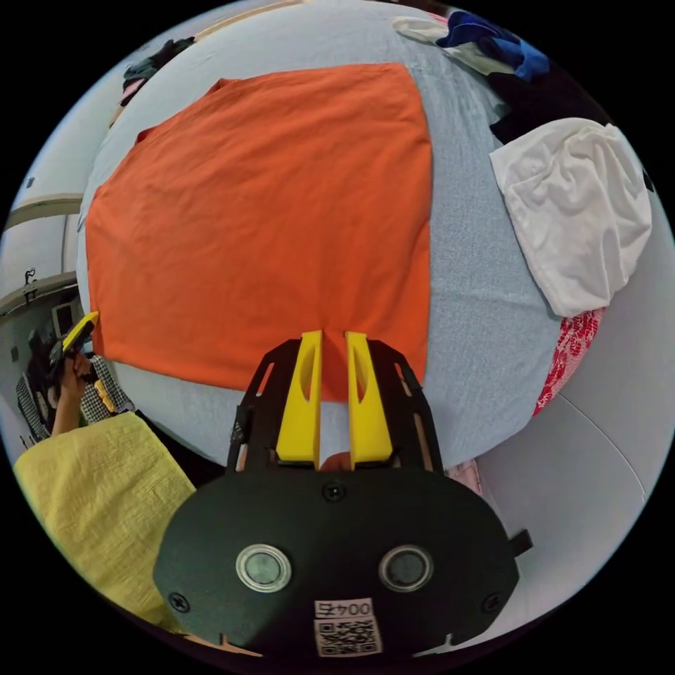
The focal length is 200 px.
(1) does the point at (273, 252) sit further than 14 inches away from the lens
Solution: No
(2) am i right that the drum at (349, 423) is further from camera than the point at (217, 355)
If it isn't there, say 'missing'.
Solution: missing
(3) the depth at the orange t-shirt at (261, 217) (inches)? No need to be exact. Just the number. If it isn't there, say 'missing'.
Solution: 7
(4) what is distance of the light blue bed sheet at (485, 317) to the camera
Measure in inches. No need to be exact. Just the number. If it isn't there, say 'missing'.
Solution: 8
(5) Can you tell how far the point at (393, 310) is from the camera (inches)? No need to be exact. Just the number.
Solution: 8
